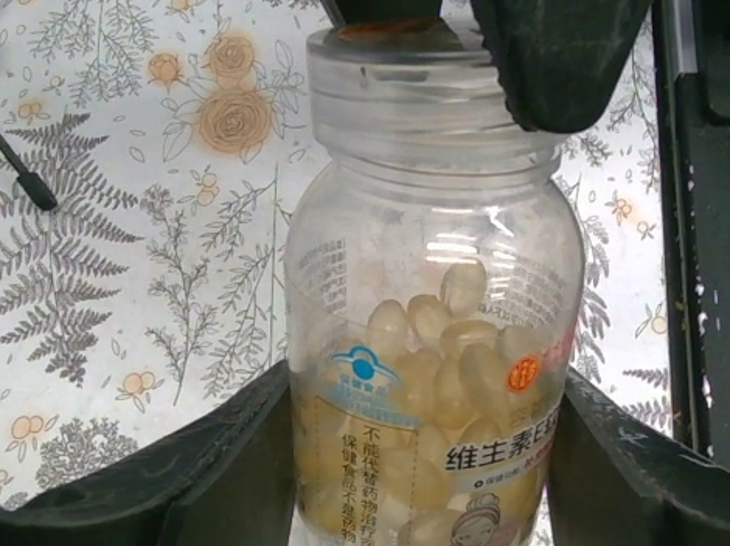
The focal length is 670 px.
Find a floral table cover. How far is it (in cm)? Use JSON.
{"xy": [10, 340], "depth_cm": 34.7}
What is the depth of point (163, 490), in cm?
7.6
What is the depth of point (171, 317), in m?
0.347
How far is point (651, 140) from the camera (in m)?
0.361
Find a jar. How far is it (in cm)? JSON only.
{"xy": [435, 245], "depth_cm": 9.4}
